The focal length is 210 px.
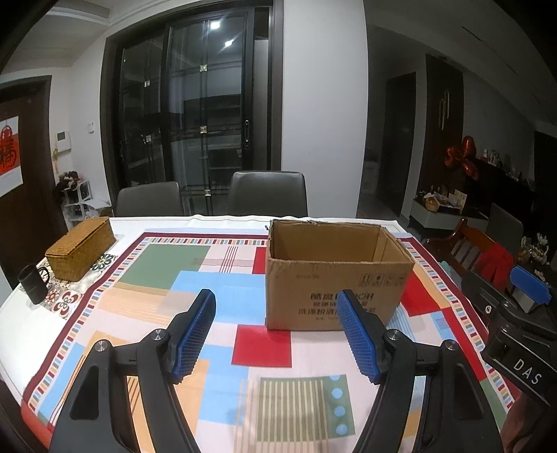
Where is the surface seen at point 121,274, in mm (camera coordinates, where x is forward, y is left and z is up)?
(457, 413, -100)

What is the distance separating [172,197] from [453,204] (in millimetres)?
2735

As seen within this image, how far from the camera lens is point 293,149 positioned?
133.8 centimetres

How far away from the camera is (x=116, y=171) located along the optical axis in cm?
147.7

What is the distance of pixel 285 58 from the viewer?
1.025 meters

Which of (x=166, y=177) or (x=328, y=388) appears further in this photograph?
(x=166, y=177)

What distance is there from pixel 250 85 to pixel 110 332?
60.23 inches

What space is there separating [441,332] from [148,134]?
2048mm

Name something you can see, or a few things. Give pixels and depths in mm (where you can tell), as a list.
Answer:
- patchwork tablecloth [222, 348]: 313 mm
- dark cup [33, 284]
- wicker box [81, 249]

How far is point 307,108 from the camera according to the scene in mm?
1196

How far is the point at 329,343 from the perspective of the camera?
1.067 ft

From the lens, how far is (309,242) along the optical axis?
1.380ft

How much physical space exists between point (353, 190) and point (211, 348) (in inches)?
56.25

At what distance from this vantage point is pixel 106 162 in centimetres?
135.5

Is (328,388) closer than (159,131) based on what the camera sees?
Yes

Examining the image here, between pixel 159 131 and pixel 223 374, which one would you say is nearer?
pixel 223 374

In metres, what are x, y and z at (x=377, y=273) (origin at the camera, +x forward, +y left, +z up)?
(0.280, -0.146, -0.052)

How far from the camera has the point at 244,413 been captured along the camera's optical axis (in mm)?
216
